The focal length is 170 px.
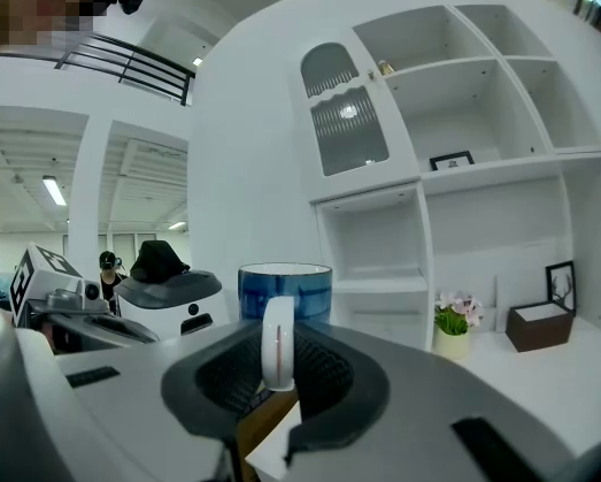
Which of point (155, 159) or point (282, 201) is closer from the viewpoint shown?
point (282, 201)

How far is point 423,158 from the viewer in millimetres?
531

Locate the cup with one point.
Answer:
(285, 287)

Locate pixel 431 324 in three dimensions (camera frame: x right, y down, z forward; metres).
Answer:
(0.330, 0.209, 0.362)

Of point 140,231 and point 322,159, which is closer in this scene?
point 322,159

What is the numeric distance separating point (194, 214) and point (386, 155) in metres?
1.473

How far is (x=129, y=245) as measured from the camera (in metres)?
4.164

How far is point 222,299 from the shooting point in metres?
0.857

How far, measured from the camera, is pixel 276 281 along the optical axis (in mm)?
115

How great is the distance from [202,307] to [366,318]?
0.722m

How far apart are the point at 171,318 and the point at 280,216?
2.245ft

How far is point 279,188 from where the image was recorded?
2.826 ft

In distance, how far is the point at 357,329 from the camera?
66.2cm

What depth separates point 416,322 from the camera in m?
0.558

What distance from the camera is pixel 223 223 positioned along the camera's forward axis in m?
1.112

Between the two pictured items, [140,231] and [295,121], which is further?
[140,231]

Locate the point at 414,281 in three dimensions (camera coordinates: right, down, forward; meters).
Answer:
(0.297, 0.105, 0.412)

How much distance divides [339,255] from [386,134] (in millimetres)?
397
